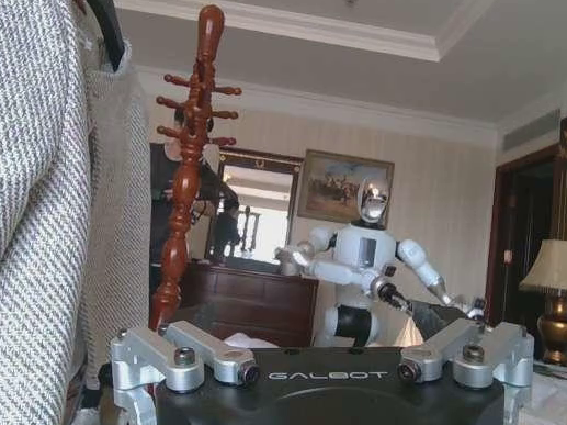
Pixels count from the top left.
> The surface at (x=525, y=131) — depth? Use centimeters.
354.3 cm
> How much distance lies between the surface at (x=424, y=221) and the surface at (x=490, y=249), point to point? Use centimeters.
64.2 cm
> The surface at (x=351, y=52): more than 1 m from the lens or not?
yes
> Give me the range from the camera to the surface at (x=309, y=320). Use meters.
3.286 m
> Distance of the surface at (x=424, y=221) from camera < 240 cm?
no
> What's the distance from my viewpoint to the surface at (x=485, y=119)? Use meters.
3.897 m
